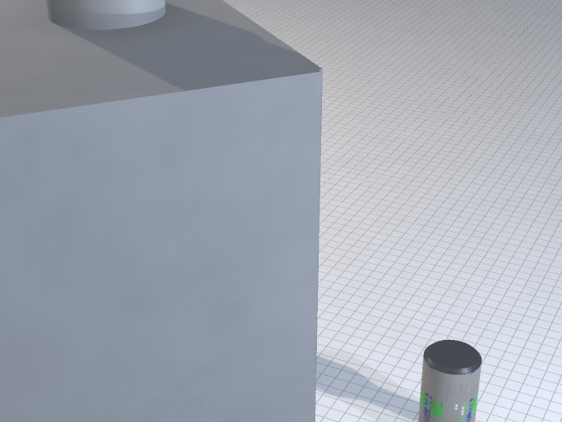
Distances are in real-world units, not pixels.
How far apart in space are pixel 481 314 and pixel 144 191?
0.93 m

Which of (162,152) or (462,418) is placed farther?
(462,418)

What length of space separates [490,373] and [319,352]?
0.748ft

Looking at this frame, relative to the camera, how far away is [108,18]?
0.70 metres

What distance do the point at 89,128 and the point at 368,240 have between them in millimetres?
1095

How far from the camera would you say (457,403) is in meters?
1.13

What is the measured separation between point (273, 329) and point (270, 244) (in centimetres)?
6.8

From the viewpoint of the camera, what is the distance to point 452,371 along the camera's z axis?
3.638 ft

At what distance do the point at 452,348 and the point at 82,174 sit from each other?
2.197ft

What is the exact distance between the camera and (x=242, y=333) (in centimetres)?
68.1

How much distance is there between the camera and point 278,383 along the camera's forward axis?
0.71 meters

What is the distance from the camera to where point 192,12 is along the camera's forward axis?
744 millimetres

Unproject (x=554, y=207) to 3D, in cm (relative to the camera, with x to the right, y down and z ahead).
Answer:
(48.2, -0.7, 174.5)

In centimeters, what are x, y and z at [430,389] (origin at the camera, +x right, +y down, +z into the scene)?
(17.1, 20.5, 113.3)

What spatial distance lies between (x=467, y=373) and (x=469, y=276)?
436 mm

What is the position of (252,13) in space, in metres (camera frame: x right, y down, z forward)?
(-0.082, -0.573, 2.865)

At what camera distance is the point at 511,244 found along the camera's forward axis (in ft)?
5.33

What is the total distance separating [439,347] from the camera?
1148mm

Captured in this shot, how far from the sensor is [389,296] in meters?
1.48
